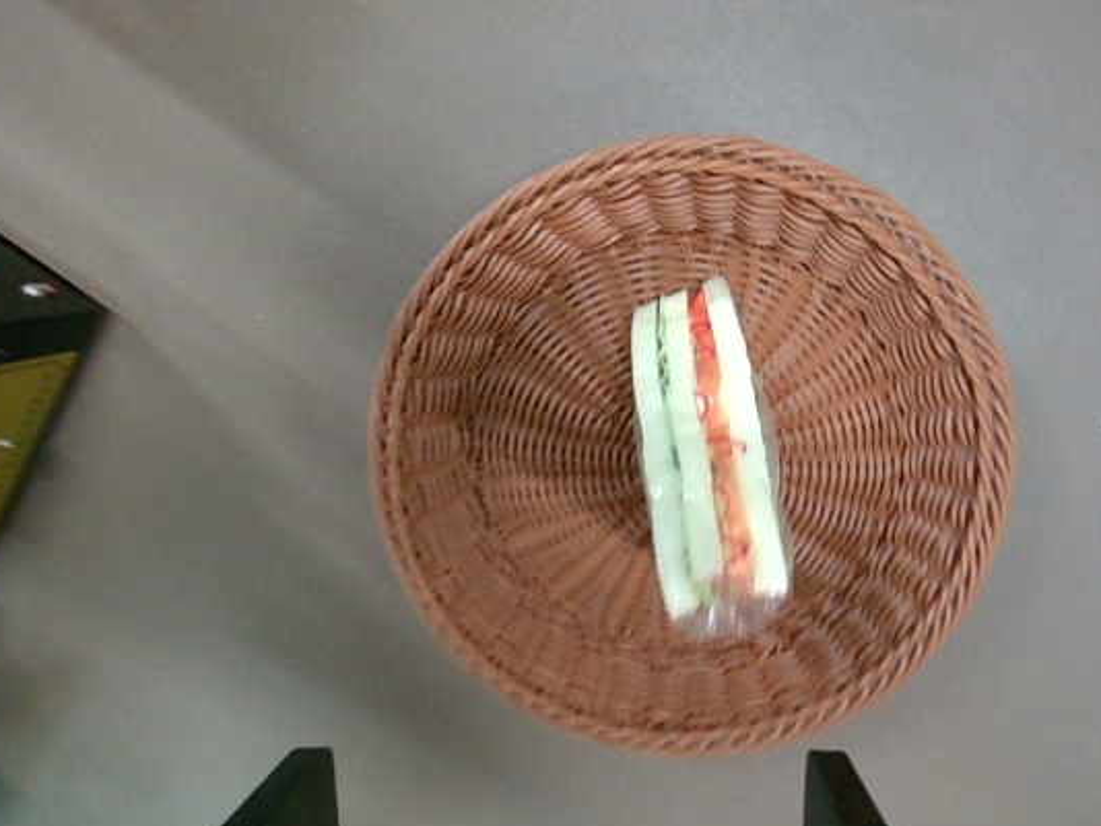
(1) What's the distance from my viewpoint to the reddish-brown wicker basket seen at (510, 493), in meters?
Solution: 0.419 meters
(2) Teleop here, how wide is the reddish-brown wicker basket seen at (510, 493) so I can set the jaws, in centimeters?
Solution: 28.7 centimeters
